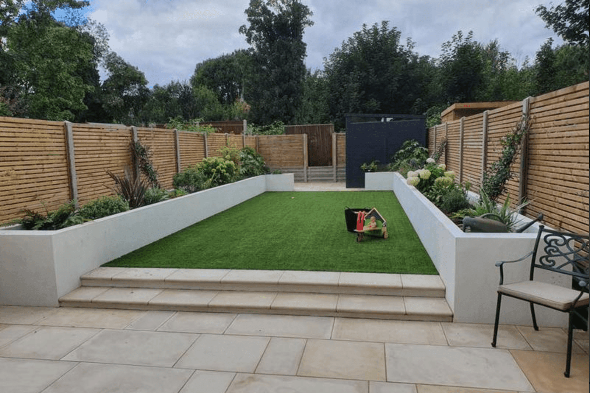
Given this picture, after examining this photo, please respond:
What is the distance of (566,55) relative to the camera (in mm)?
19828

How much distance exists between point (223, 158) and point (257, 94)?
1806 centimetres

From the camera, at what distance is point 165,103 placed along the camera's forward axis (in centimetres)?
3416

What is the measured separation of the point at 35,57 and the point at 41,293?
63.6 feet

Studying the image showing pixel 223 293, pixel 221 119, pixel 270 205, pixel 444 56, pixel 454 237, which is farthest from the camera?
pixel 221 119

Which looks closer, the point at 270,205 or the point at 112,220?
the point at 112,220

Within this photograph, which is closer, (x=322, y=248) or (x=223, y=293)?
(x=223, y=293)

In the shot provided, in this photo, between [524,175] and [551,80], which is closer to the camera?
[524,175]

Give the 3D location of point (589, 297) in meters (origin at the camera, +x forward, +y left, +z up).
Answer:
(2.58, -1.95, -0.67)

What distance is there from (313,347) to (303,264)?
1.60 m

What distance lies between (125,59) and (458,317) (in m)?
33.6

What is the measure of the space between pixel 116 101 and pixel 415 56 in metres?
21.5

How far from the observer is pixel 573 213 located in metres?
3.48

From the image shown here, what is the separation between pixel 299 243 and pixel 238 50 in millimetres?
40887

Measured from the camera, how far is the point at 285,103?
1087 inches

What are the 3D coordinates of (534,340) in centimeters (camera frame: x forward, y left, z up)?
(312, -192, -116)

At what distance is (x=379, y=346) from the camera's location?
3.12m

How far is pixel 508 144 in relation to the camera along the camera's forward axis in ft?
15.5

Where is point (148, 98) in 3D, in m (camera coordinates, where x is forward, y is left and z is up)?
(31.00, 11.68, 7.84)

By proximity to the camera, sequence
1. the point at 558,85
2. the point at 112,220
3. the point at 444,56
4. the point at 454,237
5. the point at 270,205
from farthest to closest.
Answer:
1. the point at 444,56
2. the point at 558,85
3. the point at 270,205
4. the point at 112,220
5. the point at 454,237

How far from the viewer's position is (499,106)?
40.8 ft

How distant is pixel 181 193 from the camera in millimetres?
8062

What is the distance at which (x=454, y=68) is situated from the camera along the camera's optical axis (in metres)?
21.2
